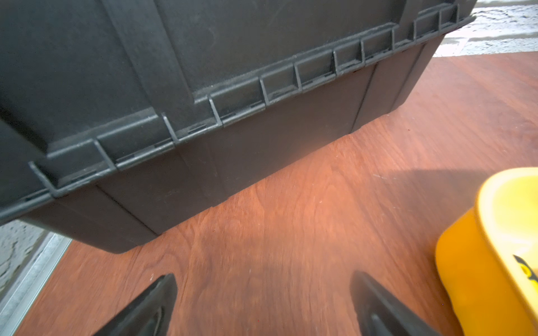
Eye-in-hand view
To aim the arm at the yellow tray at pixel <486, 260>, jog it 11.5 cm to the right and 0.5 cm up.
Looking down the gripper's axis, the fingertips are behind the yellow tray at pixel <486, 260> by 0.5 cm.
